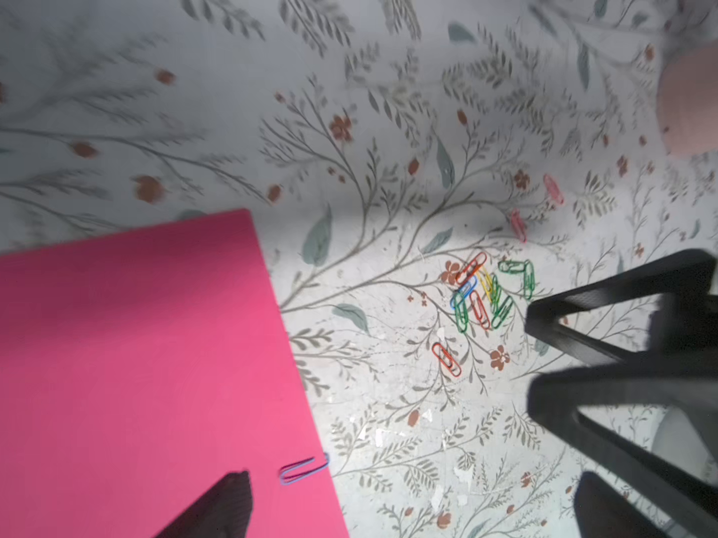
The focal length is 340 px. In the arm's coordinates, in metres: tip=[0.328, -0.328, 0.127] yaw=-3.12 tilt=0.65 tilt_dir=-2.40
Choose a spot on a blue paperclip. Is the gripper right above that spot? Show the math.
Blue paperclip: at (304, 468)
Where the gripper would land: (312, 383)
Error right in the picture ≈ -0.006 m
Error up in the picture ≈ -0.045 m
Picture right, in the arm's axes = (cos(yaw), sin(yaw)) = (cos(-3.12), sin(-3.12)) = (-1.000, -0.022)
Picture up, in the arm's axes = (-sin(yaw), cos(yaw)) = (0.022, -1.000)
Move = error right × picture right + error up × picture up = -0.006 × (-1.000, -0.022) + (-0.045) × (0.022, -1.000) = (0.005, 0.045) m
Target = tip + move = (0.328, -0.328) + (0.005, 0.045) = (0.333, -0.283) m
Distance to move = √(0.005² + 0.045²) = 0.045 m
Lined up (within 0.02 m)? 0.045 ≥ 0.02, so no
